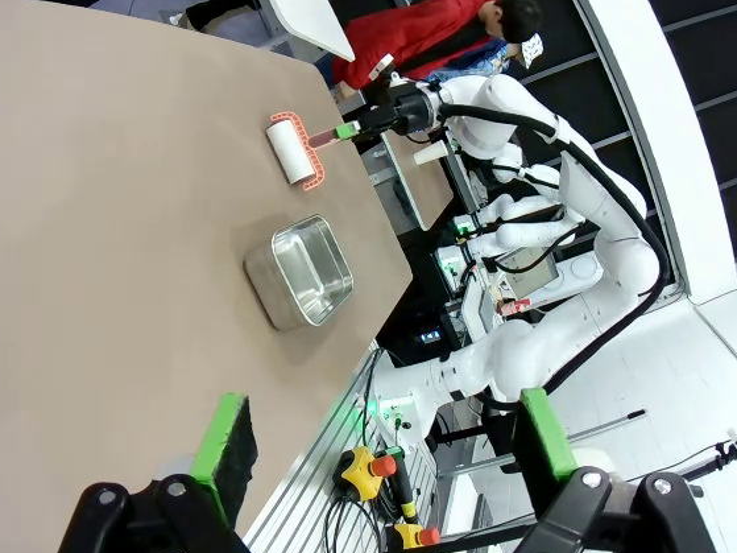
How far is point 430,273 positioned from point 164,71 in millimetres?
1703

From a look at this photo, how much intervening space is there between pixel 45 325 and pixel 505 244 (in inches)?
83.66

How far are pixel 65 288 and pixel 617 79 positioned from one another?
469.3cm

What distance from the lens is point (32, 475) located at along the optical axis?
10.00 inches

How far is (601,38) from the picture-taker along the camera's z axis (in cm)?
369.3

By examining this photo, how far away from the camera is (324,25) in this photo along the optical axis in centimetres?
136.8

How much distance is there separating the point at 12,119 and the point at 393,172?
1.943 metres

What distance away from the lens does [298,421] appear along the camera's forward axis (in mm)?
565

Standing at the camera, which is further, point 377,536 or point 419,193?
point 419,193

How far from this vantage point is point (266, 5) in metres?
1.071

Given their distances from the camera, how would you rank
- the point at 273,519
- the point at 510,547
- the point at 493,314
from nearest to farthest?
the point at 273,519 < the point at 510,547 < the point at 493,314

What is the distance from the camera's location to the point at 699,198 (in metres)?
3.855

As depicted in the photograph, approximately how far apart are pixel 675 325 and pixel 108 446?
479.9cm

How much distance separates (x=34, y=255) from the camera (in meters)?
0.318

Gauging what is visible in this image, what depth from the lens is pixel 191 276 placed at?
0.489 m

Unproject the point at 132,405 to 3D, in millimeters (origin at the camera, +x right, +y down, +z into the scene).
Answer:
(-200, 109, 362)

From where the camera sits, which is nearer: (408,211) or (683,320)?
(408,211)

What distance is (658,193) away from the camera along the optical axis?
405.7 centimetres

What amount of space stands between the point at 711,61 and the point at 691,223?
5.382 ft

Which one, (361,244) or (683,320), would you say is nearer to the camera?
(361,244)

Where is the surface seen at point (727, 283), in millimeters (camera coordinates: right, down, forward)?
(3721, 82, 3999)

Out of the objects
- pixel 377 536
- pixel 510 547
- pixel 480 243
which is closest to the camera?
pixel 377 536

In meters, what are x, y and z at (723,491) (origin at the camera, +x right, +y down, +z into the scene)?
(2.148, 1.322, 2.129)
